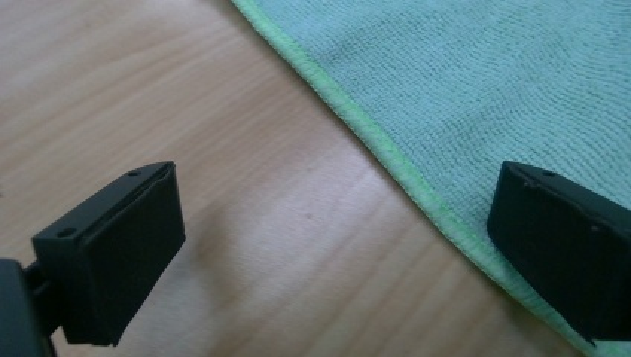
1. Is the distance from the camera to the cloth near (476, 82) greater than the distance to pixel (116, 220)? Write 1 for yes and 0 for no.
1
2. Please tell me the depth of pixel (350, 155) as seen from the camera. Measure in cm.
11.1 cm
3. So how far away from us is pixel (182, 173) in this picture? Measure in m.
0.113 m
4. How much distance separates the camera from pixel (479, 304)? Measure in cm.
9.1 cm
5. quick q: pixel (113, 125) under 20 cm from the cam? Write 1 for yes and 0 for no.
1
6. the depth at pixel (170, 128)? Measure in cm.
12.0 cm
